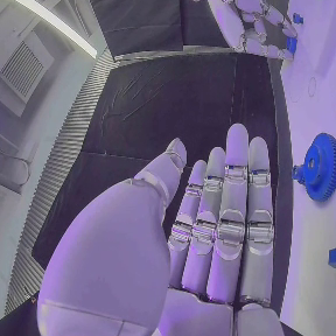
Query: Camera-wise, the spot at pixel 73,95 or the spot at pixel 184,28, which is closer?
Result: the spot at pixel 184,28
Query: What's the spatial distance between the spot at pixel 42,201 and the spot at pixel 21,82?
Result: 134.2cm
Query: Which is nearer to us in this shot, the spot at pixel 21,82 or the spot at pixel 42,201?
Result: the spot at pixel 42,201
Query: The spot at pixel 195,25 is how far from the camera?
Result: 99.1cm
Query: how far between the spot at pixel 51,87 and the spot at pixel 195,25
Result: 192.0cm
